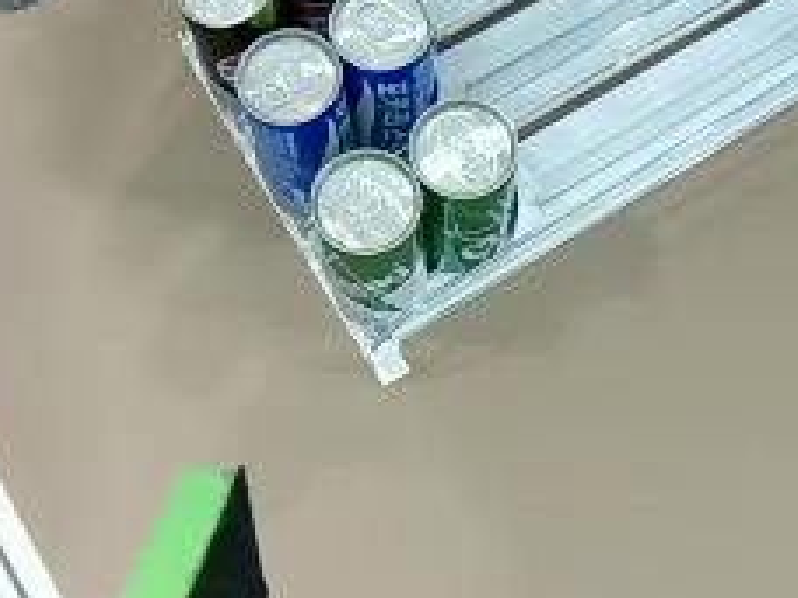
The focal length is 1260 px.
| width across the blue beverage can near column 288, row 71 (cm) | 4.8 |
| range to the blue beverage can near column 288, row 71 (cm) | 59.8 |
